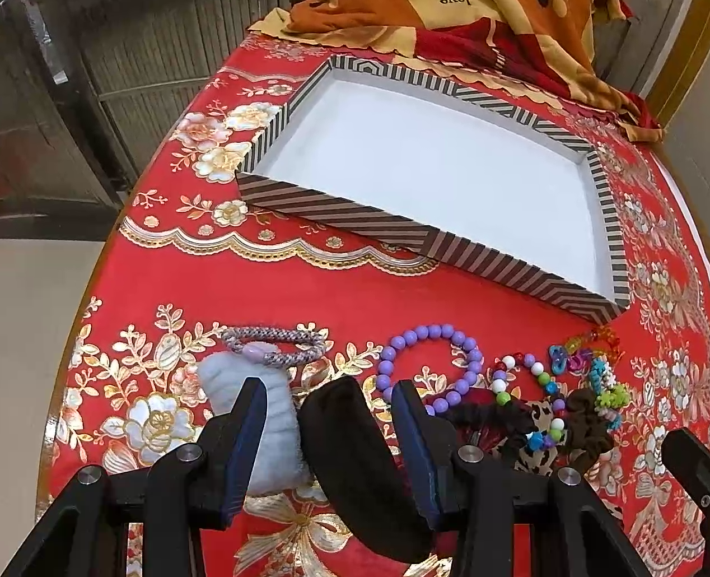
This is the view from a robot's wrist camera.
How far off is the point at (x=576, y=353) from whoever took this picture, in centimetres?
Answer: 22.8 centimetres
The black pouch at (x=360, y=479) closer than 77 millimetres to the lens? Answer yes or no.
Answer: no
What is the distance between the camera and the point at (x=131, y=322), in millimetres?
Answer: 208 millimetres
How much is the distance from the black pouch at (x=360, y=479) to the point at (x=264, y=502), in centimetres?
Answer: 7.2 centimetres
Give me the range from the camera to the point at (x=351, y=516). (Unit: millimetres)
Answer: 138 millimetres
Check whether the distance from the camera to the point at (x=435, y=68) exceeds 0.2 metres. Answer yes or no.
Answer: yes
